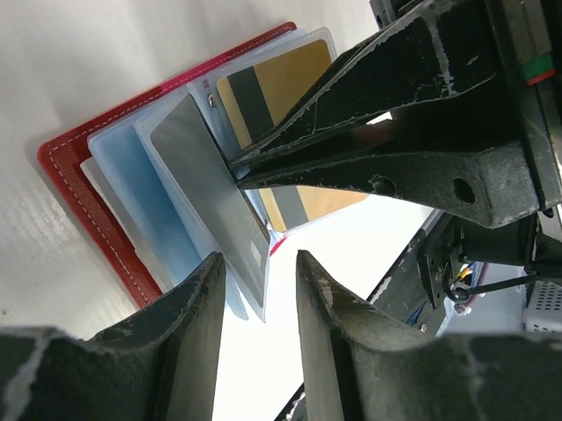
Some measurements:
Prompt: Estimate the distance between the camera and point <536, 35>. Give it in inches.
Response: 3.3

Prompt: Where along the depth axis is point <170, 383>, counting from the camera (inches)?
Response: 2.4

Prompt: From point <324, 124>, how far is point <170, 383> (inches)?
Response: 4.0

Prompt: Compared to point <324, 124>, how much farther from the lens is point <223, 175> (inches)?
Response: 1.3

